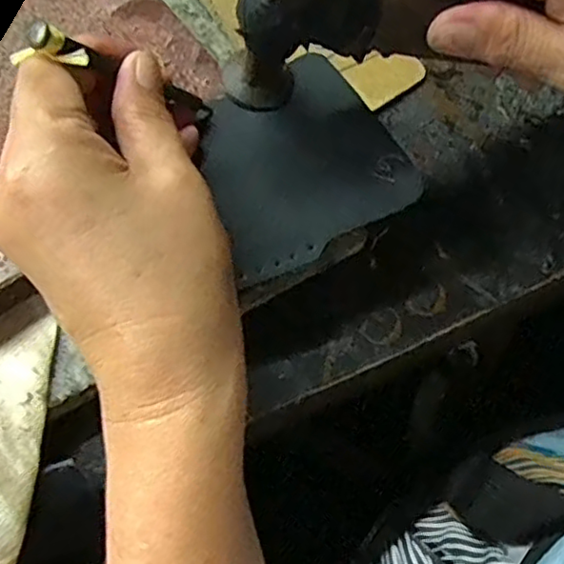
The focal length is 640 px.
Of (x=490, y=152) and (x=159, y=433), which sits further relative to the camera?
(x=490, y=152)

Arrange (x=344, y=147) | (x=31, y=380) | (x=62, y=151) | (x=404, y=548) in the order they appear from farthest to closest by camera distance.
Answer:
(x=404, y=548) → (x=344, y=147) → (x=31, y=380) → (x=62, y=151)

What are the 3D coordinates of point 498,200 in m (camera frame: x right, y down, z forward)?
(0.105, -0.039, 0.313)

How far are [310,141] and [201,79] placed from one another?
56mm

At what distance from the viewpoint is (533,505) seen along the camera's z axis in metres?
0.288

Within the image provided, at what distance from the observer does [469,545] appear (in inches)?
12.43

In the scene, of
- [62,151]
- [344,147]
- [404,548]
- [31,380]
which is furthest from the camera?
[404,548]

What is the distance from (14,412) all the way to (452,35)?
0.211 metres

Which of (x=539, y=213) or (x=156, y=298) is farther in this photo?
(x=539, y=213)

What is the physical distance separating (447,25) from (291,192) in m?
0.085

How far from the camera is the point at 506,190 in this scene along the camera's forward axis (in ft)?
1.035

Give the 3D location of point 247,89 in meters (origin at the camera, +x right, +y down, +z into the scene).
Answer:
(-0.014, -0.080, 0.269)

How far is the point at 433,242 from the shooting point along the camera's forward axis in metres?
0.302

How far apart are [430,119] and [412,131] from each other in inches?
0.48

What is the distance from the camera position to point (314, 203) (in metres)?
0.264

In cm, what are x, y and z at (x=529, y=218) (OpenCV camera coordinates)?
(11.9, -3.0, 30.9)

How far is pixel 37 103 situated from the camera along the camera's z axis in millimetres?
191

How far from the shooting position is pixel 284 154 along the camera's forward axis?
269 mm

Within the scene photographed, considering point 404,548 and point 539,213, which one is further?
point 404,548

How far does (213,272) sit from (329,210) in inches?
3.23

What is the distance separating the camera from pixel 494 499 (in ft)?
0.987

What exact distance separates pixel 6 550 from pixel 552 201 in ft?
0.922

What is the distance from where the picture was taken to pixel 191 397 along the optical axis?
0.191m
